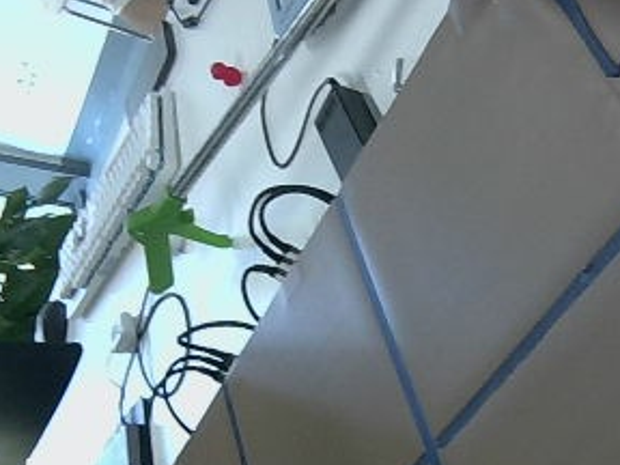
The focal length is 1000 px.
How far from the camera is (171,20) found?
141.1 centimetres

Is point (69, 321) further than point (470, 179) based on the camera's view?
Yes

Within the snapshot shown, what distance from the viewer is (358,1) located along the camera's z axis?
945 mm

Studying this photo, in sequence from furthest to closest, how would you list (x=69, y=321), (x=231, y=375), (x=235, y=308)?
(x=69, y=321) → (x=235, y=308) → (x=231, y=375)

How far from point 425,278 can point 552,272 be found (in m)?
0.124

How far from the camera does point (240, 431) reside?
87.9 cm

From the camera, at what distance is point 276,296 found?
84.6 cm

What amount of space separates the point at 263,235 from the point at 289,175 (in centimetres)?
7.7

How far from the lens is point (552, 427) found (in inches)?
20.96

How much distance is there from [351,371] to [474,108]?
0.696 ft

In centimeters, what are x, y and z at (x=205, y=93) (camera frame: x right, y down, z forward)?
(-12.4, -16.5, 124.7)

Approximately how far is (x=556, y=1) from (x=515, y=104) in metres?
0.063

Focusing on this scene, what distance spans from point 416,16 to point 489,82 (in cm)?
24.3

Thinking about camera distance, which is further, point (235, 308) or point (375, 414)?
point (235, 308)

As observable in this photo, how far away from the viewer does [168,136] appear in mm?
1319

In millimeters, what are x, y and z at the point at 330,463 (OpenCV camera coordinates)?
(15, 172, 735)

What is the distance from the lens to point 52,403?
1157 mm

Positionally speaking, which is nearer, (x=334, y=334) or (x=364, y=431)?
(x=364, y=431)

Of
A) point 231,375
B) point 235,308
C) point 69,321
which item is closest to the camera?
point 231,375

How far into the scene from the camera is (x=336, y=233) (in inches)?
30.46

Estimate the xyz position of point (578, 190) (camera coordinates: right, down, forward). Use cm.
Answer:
(14.7, -2.3, 54.4)

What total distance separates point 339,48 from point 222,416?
361 mm

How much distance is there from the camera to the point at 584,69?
555 mm
